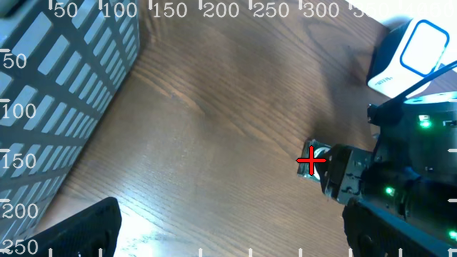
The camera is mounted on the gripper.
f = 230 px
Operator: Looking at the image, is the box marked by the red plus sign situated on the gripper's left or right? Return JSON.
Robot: {"result": "right"}
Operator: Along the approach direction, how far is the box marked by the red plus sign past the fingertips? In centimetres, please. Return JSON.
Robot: {"result_cm": 25.1}
